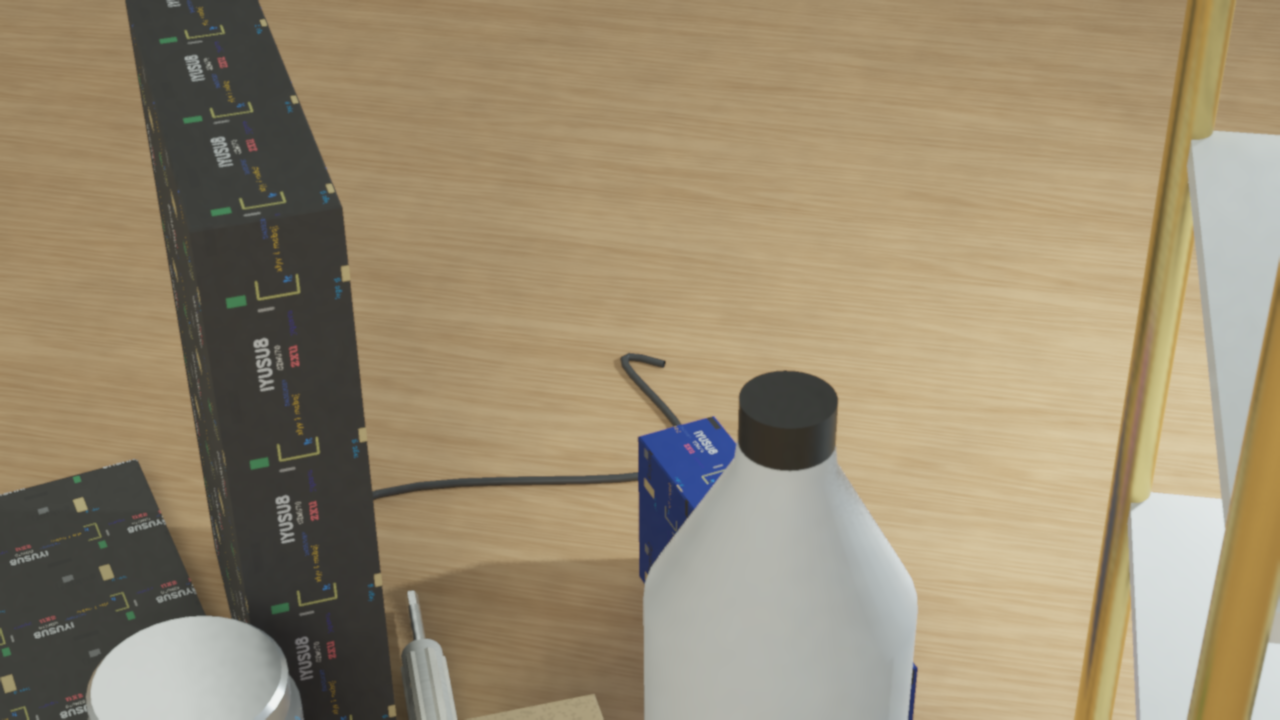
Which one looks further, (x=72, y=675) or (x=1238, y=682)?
(x=72, y=675)

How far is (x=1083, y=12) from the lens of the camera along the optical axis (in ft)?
5.10

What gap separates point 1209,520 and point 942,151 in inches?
24.73

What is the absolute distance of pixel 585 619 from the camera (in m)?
0.99

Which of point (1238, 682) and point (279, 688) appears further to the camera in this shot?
point (279, 688)

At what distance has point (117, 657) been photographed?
0.76m

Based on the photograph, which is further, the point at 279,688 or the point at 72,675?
the point at 72,675

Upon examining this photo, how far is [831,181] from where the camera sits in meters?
1.34

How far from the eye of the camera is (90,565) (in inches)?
39.84

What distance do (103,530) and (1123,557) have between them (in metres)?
0.52

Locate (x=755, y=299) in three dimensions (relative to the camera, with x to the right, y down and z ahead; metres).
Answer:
(0.070, -0.037, 1.226)

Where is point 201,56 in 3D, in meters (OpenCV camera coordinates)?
(-0.177, -0.122, 0.817)

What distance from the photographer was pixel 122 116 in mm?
1427

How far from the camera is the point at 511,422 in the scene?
3.691ft

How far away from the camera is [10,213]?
1.32 metres

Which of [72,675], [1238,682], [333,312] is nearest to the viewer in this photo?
[1238,682]

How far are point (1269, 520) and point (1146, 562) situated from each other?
292mm

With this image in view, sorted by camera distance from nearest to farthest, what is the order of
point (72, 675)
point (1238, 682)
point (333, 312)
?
1. point (1238, 682)
2. point (333, 312)
3. point (72, 675)

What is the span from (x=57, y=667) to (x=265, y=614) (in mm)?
194

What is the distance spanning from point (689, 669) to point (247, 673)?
20.4cm

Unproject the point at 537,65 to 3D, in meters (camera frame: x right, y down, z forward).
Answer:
(-0.075, -0.216, 1.488)

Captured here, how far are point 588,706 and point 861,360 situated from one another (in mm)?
378

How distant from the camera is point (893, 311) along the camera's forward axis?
121.4 centimetres
